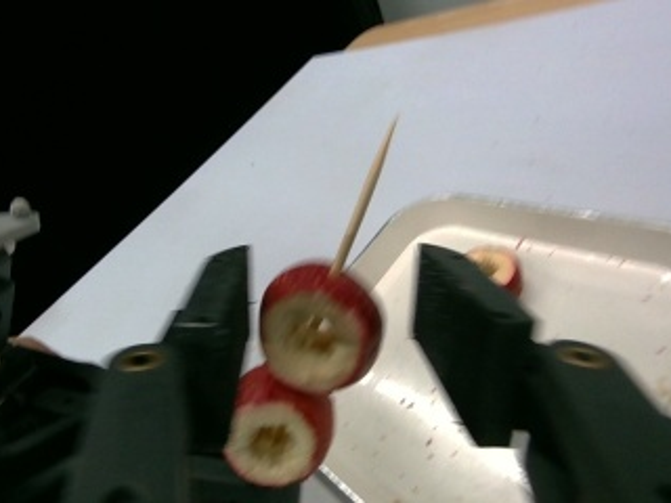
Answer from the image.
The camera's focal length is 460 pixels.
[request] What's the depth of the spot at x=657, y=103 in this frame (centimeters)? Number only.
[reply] 25.6
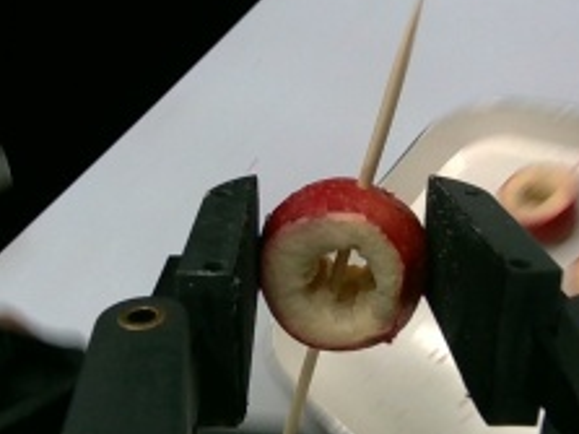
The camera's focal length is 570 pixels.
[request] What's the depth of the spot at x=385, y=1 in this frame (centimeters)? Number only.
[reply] 43.4
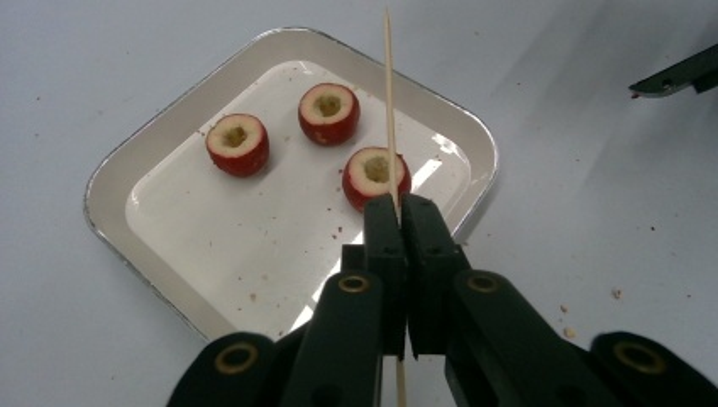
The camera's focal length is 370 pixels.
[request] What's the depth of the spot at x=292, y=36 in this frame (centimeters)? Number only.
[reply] 20.9
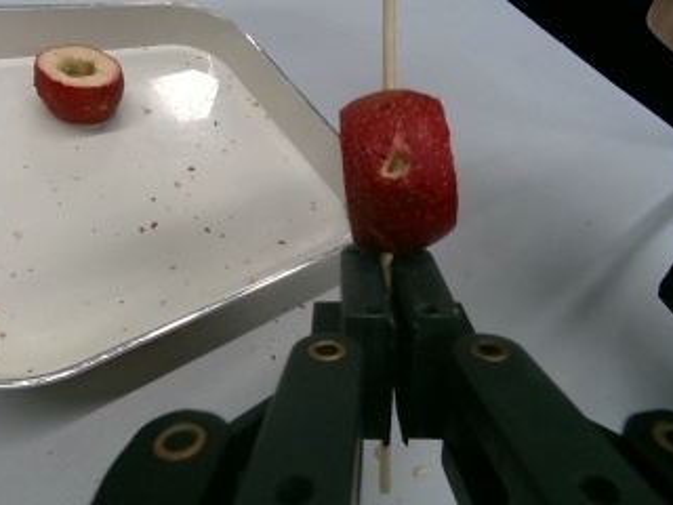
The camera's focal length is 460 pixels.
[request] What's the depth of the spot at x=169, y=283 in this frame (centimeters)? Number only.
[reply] 14.6
